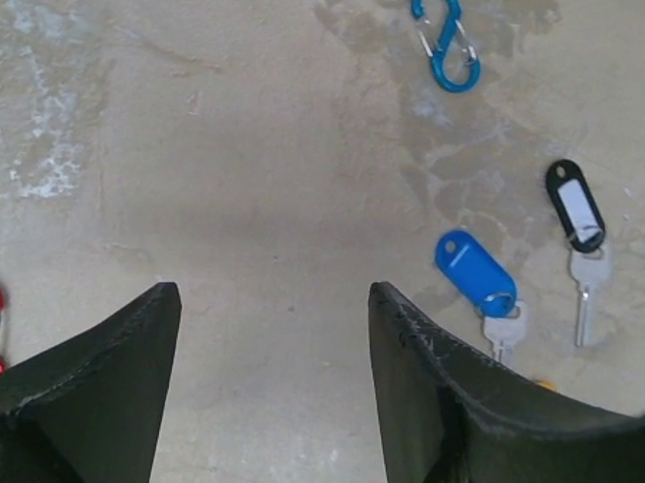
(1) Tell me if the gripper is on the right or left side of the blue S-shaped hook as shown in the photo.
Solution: Left.
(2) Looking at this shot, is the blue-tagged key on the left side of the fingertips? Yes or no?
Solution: No.
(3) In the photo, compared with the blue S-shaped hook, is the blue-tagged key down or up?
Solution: Down.
